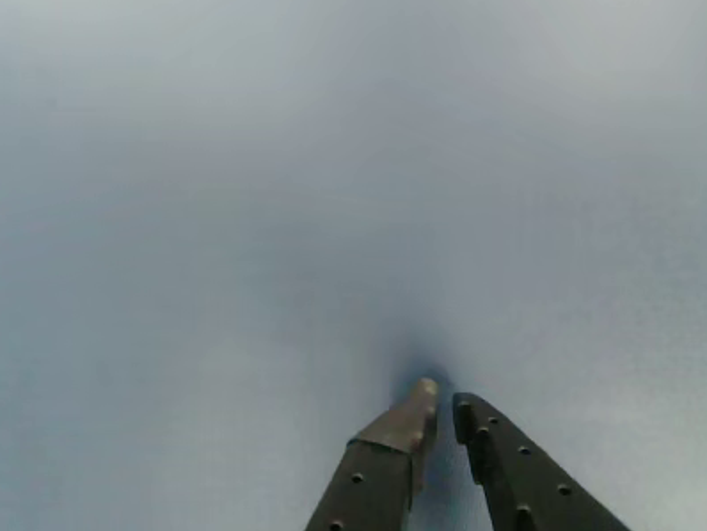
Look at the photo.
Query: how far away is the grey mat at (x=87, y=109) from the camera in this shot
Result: 144 mm
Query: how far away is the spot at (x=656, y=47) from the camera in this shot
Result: 124 mm
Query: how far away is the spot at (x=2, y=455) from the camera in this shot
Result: 138 mm
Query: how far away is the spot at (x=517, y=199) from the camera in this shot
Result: 125 mm
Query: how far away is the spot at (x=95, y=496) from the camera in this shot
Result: 134 mm
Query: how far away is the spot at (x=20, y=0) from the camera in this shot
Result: 151 mm
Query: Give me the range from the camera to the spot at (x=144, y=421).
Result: 134 mm
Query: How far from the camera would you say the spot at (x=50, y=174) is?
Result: 144 mm
